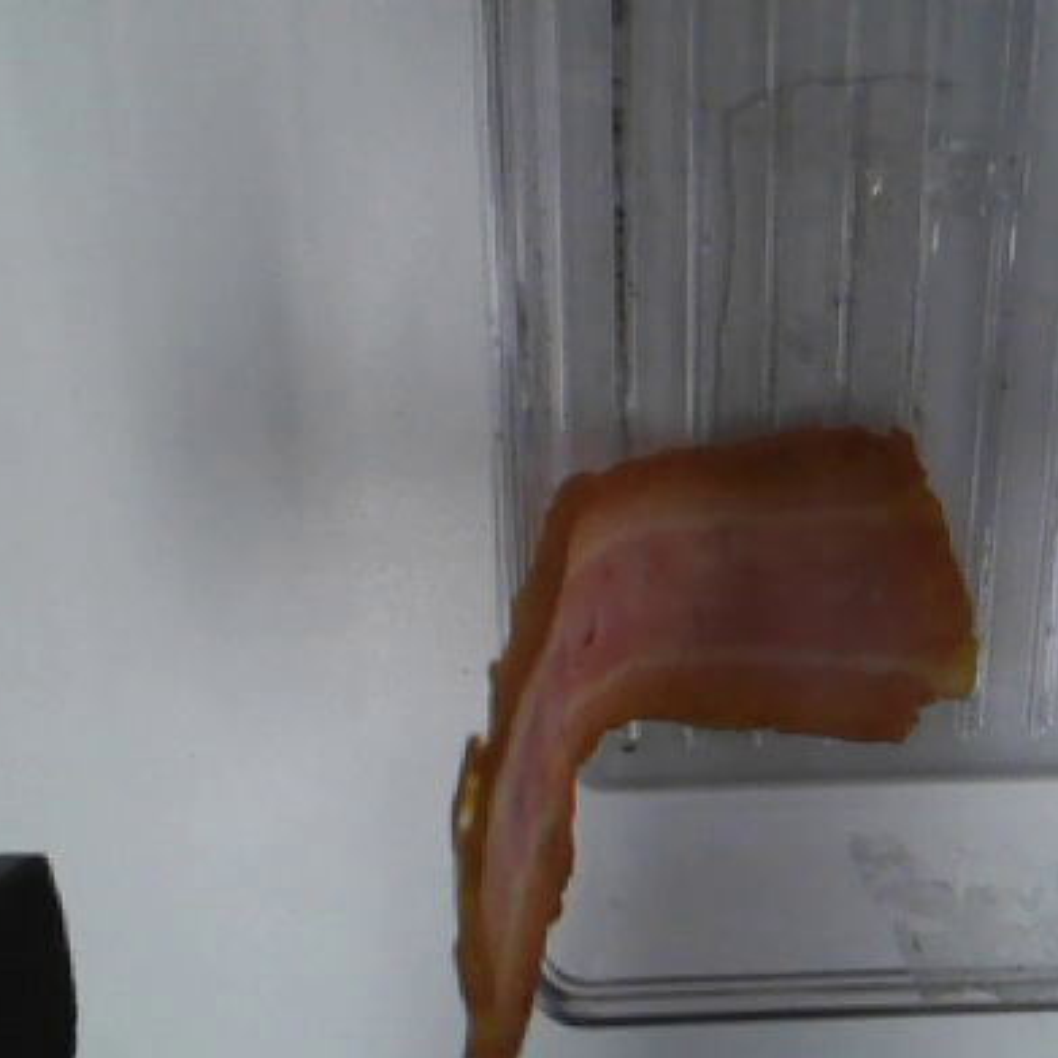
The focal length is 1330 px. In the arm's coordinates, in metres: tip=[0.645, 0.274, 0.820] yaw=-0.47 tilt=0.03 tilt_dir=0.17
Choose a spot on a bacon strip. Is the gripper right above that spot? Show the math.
Bacon strip: pixel (772, 583)
Going straight down, the gripper lands at: (581, 658)
Error right in the image ≈ 0.029 m
Error up in the image ≈ 0.005 m
Image right, in the arm's axes = (cos(yaw), sin(yaw)) = (cos(-0.47), sin(-0.47)) = (0.892, -0.453)
Image up, in the arm's axes = (-sin(yaw), cos(yaw)) = (0.453, 0.892)
Move = error right × image right + error up × image up = 0.029 × (0.892, -0.453) + 0.005 × (0.453, 0.892) = (0.028, -0.009) m
New position = tip + move = (0.645, 0.274) + (0.028, -0.009) = (0.673, 0.265) m
Length of the move = √(0.028² + (-0.009)²) = 0.029 m
Lined up (within 0.02 m)? 0.029 ≥ 0.02, so no
